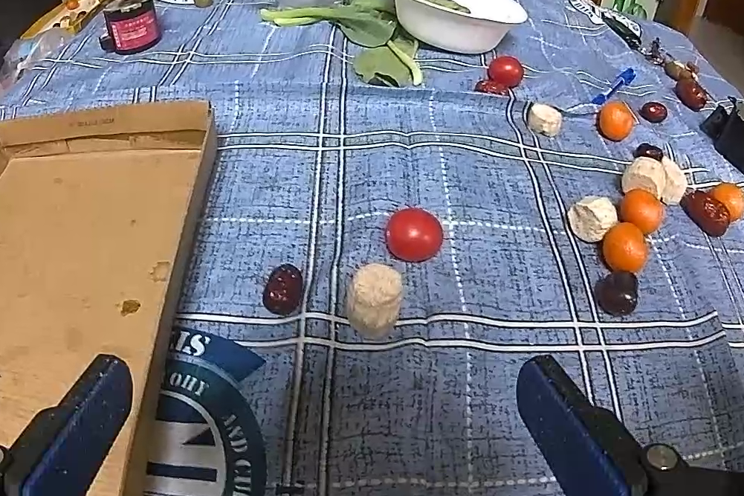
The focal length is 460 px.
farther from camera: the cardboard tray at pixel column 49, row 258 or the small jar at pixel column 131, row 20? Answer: the small jar
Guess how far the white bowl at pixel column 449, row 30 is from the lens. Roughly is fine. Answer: 39 cm
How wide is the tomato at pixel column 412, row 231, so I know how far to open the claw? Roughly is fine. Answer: 3 cm
